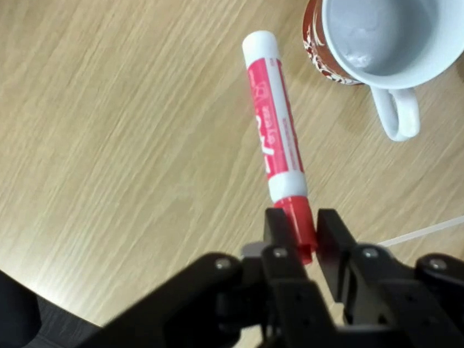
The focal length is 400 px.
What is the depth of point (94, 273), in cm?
40.3
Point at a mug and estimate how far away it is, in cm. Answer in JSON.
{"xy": [386, 37], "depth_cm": 32.5}
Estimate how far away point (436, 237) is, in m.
0.37
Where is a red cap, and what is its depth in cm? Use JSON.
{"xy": [296, 204], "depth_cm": 17.1}
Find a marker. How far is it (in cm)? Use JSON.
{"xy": [286, 178], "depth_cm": 17.6}
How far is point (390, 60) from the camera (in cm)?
32.0
